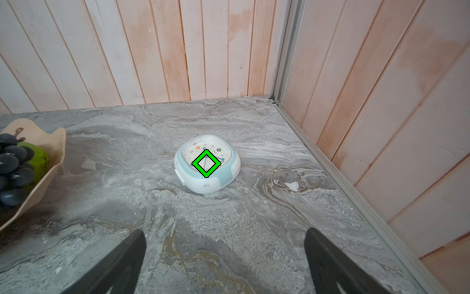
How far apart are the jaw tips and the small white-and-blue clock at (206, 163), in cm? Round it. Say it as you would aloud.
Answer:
sixteen centimetres
